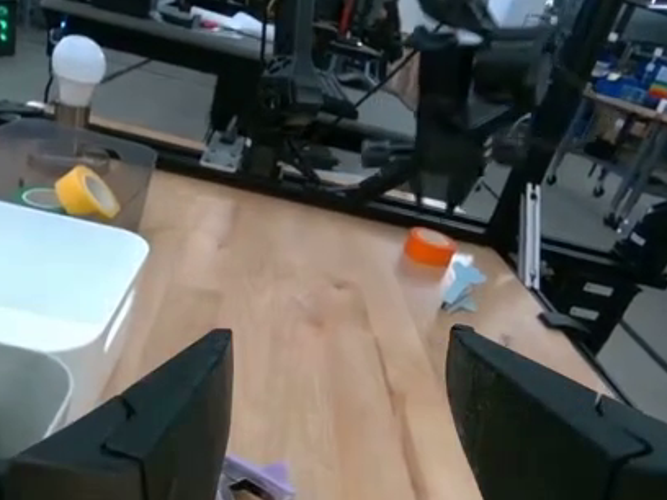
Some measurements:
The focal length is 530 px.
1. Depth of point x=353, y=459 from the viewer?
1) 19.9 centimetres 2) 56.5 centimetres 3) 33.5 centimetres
3
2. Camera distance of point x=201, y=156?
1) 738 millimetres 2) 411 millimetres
1
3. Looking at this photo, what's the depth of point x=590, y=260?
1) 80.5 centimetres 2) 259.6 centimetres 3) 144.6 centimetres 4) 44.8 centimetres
1
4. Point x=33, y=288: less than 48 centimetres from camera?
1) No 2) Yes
2
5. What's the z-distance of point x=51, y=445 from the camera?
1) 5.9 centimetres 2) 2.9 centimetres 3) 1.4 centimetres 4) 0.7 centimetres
1
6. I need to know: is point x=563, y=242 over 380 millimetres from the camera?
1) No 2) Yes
2
